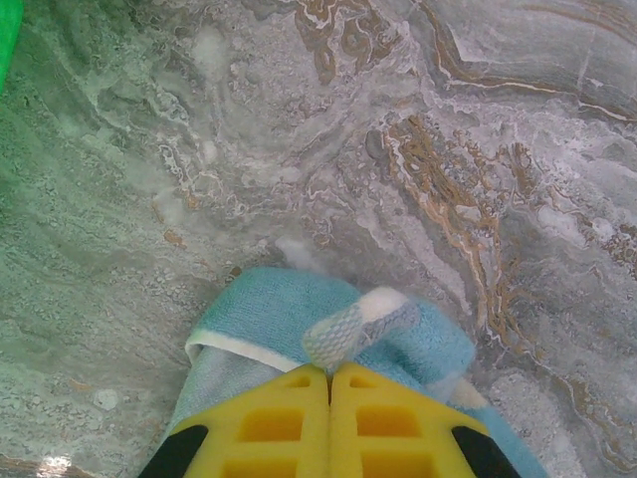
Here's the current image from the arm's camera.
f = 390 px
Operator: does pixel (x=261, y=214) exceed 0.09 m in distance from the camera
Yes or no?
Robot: Yes
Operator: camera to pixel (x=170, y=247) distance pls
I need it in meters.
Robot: Around 0.186 m.
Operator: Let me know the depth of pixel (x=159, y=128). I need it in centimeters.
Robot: It's about 18.2 cm away.
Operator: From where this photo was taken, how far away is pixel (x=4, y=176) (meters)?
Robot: It's 0.170 m away.
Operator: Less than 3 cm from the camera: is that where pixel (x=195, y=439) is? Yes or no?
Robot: No
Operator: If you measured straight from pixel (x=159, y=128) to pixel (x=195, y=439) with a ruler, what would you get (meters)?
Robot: Around 0.158 m.
